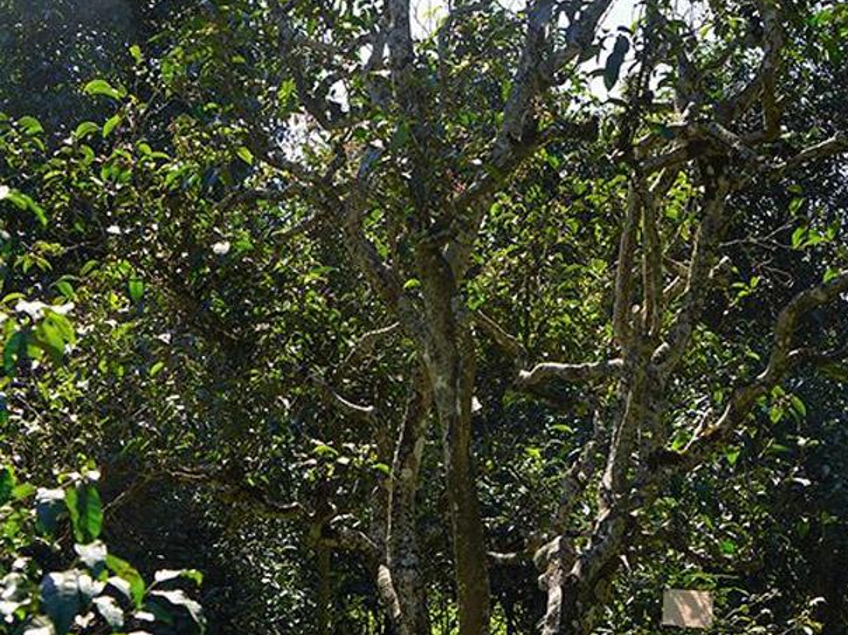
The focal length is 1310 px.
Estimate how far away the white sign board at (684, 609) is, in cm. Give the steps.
Edges: (661, 609), (713, 609)
Physical size ≈ 23.0 cm
Apparent size = 713 - 661 = 52 px
Distance from the camera = focal length · physical size / apparent size = 1310 · 23.0 / 52 = 579.4 cm
